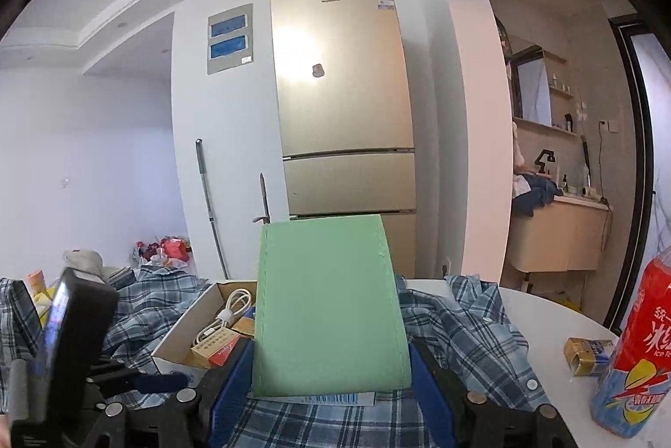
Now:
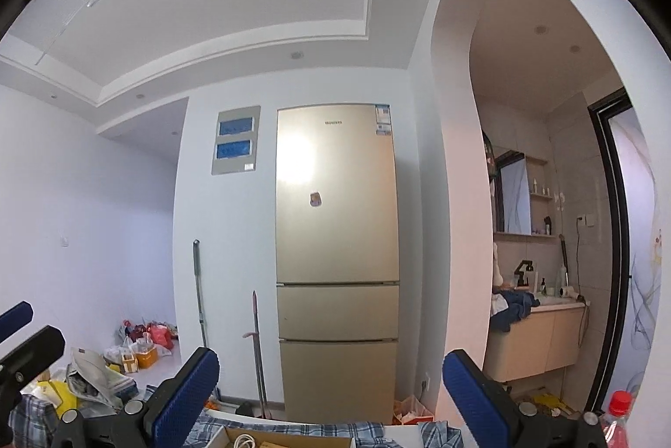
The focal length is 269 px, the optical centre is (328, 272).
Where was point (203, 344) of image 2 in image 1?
[215, 240]
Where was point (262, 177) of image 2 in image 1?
[260, 67]
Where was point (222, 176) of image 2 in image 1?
[219, 74]
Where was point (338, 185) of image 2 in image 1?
[342, 56]
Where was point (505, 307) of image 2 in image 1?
[528, 189]
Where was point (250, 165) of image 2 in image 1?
[247, 58]
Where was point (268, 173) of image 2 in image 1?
[267, 62]
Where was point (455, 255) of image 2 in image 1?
[472, 128]
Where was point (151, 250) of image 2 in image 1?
[156, 168]
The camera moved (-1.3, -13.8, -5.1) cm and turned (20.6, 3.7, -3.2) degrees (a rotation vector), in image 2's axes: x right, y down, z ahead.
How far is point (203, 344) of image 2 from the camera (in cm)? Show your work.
Same point in image 1: (215, 240)
Lens distortion: too large to triangulate
Depth by eye ~ 171.3 cm
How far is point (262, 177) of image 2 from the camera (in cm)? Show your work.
Same point in image 1: (260, 67)
Lens distortion: too large to triangulate
Depth by eye ~ 161.5 cm
